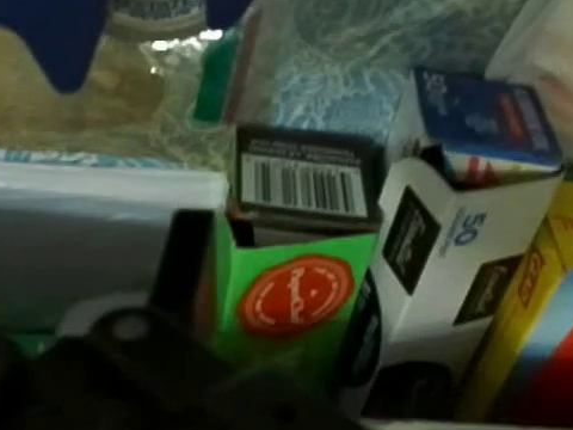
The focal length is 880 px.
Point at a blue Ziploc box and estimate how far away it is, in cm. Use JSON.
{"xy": [473, 124], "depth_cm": 26.3}
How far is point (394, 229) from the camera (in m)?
0.268
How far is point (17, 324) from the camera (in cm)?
34.1
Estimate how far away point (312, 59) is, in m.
0.280
